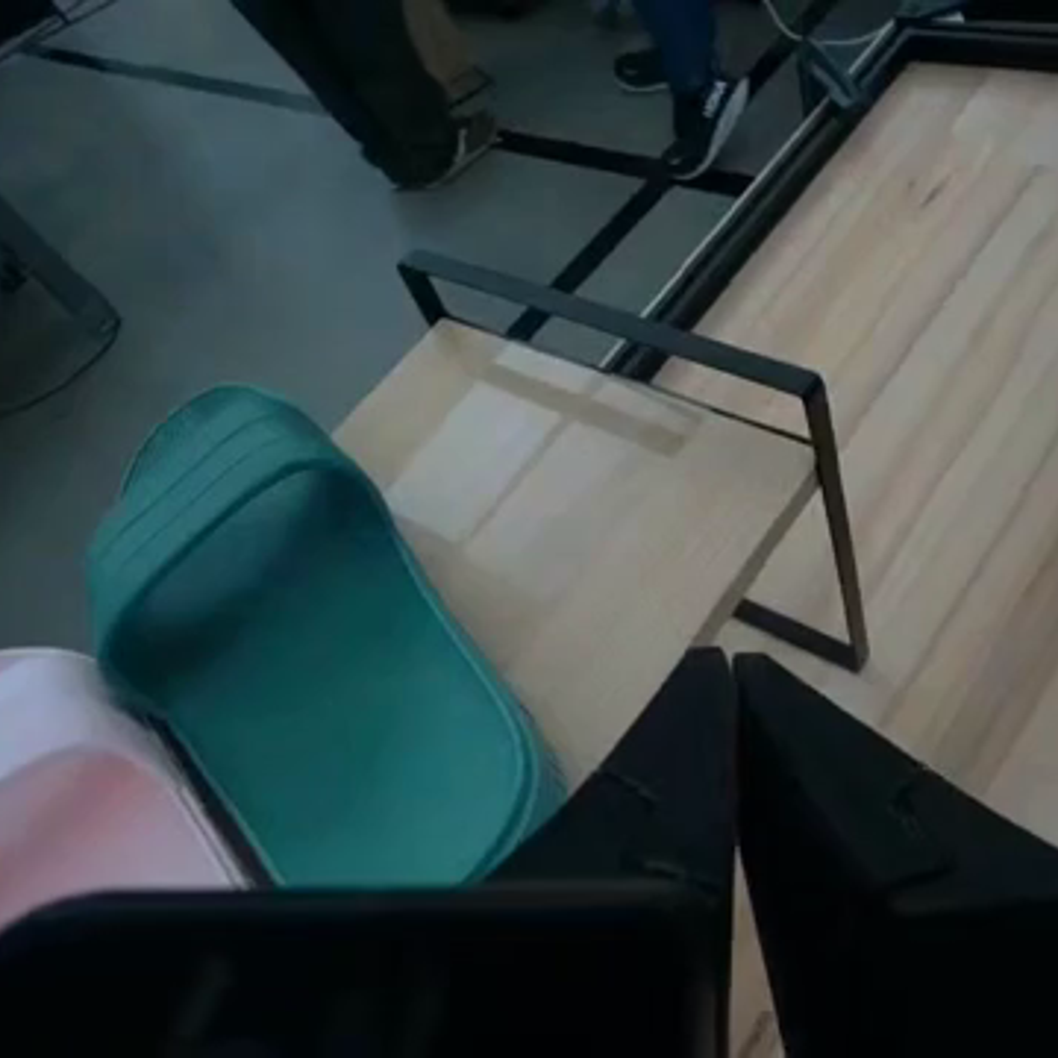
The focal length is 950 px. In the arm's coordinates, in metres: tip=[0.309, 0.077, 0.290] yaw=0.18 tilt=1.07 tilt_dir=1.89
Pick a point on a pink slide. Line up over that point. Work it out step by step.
Pink slide: pixel (13, 794)
Where the gripper would land: below the picture
Offset right in the picture ≈ -0.223 m
Offset up in the picture ≈ 0.061 m
Picture right, in the arm's axes = (cos(yaw), sin(yaw)) = (cos(0.18), sin(0.18)) = (0.984, 0.179)
Picture up, in the arm's axes = (-sin(yaw), cos(yaw)) = (-0.179, 0.984)
Move = offset right × picture right + offset up × picture up = -0.223 × (0.984, 0.179) + 0.061 × (-0.179, 0.984) = (-0.230, 0.020) m
Target = tip + move = (0.309, 0.077) + (-0.230, 0.020) = (0.079, 0.097) m
Length of the move = √((-0.230)² + 0.020²) = 0.231 m
Lined up to begin with (within 0.02 m)? 0.231 ≥ 0.02, so no
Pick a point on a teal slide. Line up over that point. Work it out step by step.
Teal slide: pixel (280, 642)
Where the gripper would land: below the picture
Offset right in the picture ≈ -0.164 m
Offset up in the picture ≈ 0.116 m
Picture right, in the arm's axes = (cos(yaw), sin(yaw)) = (cos(0.18), sin(0.18)) = (0.984, 0.179)
Picture up, in the arm's axes = (-sin(yaw), cos(yaw)) = (-0.179, 0.984)
Move = offset right × picture right + offset up × picture up = -0.164 × (0.984, 0.179) + 0.116 × (-0.179, 0.984) = (-0.182, 0.085) m
Target = tip + move = (0.309, 0.077) + (-0.182, 0.085) = (0.127, 0.162) m
Length of the move = √((-0.182)² + 0.085²) = 0.201 m
Lined up to begin with (within 0.02 m)? 0.201 ≥ 0.02, so no
